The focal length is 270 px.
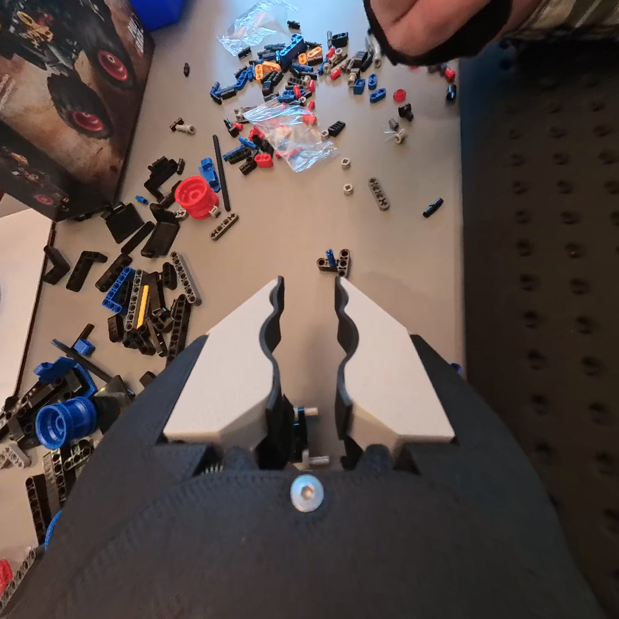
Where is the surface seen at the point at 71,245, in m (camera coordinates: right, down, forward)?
(-0.240, -0.064, 0.269)

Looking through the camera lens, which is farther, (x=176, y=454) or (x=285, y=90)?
(x=285, y=90)

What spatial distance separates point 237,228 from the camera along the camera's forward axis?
0.231m

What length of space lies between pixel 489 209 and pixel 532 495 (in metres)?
0.170

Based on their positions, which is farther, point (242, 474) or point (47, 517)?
point (47, 517)

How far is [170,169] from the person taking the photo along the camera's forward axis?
26.4 centimetres

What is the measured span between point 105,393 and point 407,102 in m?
0.344

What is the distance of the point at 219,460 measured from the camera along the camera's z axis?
0.065 m

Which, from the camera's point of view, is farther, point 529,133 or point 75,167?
point 75,167

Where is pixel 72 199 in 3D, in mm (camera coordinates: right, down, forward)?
(-223, -104, 251)

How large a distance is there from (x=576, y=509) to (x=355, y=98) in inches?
12.60

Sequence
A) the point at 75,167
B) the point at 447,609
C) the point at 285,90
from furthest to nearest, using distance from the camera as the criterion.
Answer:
the point at 285,90, the point at 75,167, the point at 447,609

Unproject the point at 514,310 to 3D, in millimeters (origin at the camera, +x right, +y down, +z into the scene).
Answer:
(114, 1, 147)

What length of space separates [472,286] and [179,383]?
0.169m

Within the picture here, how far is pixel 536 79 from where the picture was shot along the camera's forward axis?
0.613 ft

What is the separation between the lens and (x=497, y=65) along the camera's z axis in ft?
0.656

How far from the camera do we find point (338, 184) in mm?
221

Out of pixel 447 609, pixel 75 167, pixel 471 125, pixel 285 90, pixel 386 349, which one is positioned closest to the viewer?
pixel 447 609

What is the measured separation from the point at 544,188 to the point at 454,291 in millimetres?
80

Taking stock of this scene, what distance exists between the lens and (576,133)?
0.168 meters

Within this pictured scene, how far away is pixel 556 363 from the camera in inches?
5.30

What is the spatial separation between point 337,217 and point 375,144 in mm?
75

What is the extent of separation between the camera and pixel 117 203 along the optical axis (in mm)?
264
